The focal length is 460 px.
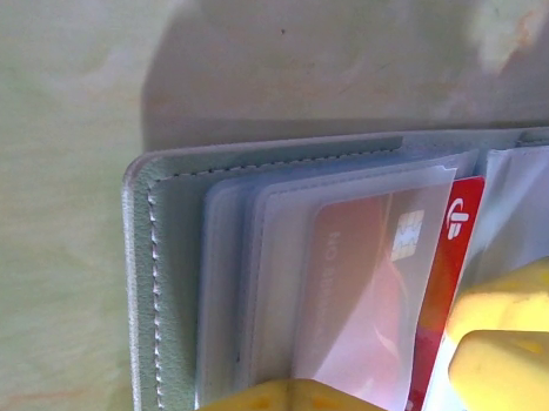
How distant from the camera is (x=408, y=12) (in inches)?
3.51

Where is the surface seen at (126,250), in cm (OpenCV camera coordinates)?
(-2.4, 0.7, 7.4)

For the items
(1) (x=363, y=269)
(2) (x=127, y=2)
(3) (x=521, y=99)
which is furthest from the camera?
(3) (x=521, y=99)

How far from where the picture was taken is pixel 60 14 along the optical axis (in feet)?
0.192

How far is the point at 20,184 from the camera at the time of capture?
0.062 m

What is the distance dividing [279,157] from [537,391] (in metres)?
0.070

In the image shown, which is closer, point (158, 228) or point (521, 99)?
point (158, 228)

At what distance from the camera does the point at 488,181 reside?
0.115 metres

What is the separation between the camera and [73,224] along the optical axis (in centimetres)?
6.8

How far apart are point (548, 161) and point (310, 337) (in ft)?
0.297

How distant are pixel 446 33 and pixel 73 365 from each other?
3.76 inches

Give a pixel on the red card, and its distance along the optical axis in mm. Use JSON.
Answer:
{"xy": [455, 254], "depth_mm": 111}

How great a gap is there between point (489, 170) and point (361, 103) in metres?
0.045

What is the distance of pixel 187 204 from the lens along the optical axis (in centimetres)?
7.4

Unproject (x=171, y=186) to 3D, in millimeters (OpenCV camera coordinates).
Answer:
(-16, -3, 72)

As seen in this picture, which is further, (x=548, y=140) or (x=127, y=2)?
(x=548, y=140)

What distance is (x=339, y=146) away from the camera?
9.1 cm

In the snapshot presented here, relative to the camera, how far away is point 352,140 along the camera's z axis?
0.092 metres
